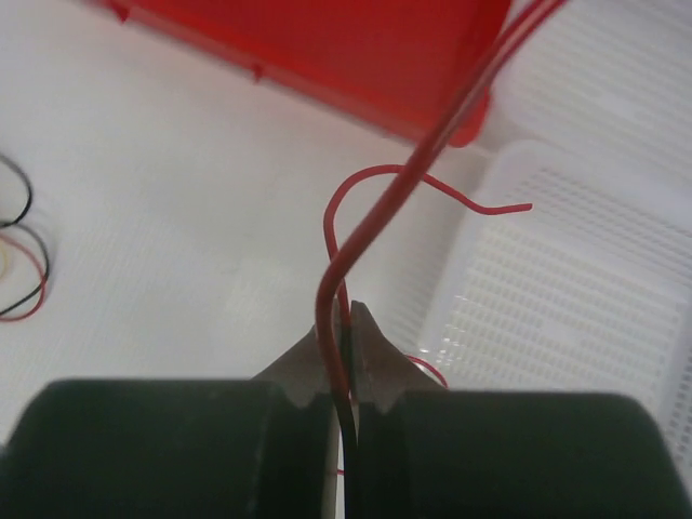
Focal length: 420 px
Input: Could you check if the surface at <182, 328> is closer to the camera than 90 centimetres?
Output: yep
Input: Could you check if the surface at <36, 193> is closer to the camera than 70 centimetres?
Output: yep
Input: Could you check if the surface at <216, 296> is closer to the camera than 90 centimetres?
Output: yep
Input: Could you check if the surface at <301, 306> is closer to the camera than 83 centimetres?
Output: yep
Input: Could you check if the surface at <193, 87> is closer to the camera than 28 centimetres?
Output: nope
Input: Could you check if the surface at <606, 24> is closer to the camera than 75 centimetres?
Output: yep
